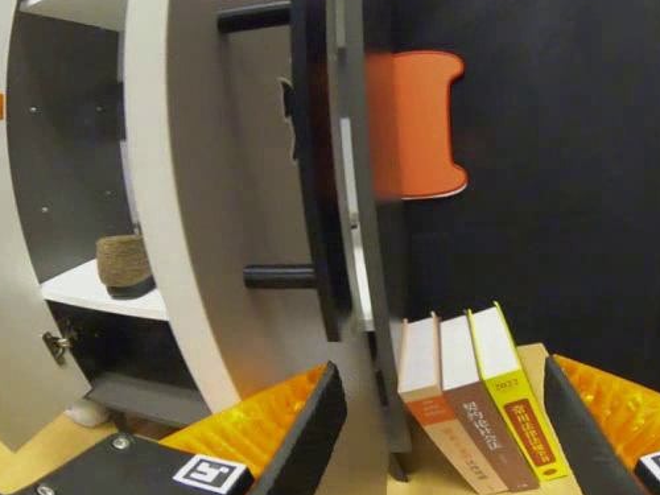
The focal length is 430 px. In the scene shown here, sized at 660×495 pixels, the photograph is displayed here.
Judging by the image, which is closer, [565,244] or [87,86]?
[87,86]

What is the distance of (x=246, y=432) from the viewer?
0.378 ft

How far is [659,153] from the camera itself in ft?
2.308

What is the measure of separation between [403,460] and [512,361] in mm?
326

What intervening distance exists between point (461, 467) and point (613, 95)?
0.854m

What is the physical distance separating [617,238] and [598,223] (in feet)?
0.213

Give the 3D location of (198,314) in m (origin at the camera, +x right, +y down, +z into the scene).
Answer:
(-0.043, 0.026, 0.132)

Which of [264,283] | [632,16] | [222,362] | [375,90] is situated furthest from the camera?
[632,16]

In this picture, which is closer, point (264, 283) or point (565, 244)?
point (264, 283)

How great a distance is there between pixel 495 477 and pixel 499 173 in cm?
65.9

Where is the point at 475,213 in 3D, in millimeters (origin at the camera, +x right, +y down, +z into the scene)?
(307, -78, 853)

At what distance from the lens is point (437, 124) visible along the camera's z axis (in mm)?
797

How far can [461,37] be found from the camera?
2.401ft

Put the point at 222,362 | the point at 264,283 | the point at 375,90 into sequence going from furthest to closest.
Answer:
the point at 375,90
the point at 264,283
the point at 222,362

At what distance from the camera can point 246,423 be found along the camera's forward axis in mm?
120

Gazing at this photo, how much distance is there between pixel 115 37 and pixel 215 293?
838mm

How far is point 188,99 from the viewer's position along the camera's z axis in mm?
120

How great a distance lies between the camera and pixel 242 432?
0.115 m

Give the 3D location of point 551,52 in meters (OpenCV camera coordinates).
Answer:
(0.450, -0.455, 0.701)

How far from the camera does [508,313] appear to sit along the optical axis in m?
0.913

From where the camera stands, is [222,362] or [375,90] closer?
[222,362]

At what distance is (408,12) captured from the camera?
72.8 centimetres

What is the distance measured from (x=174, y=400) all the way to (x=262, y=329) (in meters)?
0.538
